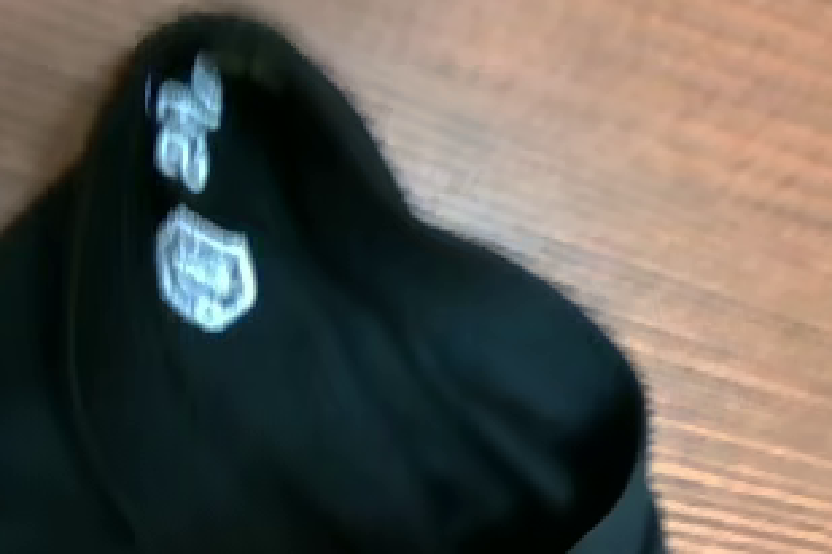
Width-wise, the small white logo at pixel (205, 281) comes in at 17mm.
The small white logo at pixel (205, 281) sits 145mm from the camera.
